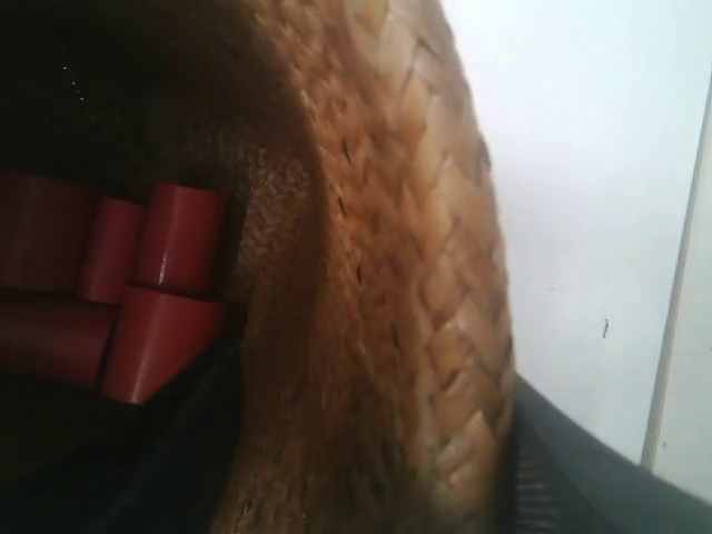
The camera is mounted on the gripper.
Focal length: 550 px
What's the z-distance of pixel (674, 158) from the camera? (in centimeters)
41.9

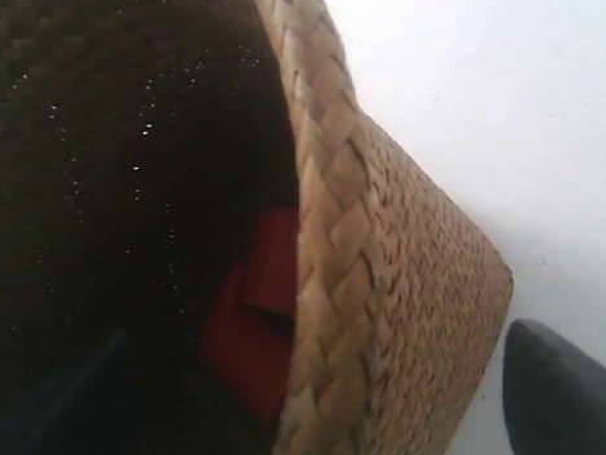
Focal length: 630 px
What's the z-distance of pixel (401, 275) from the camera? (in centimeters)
18.0

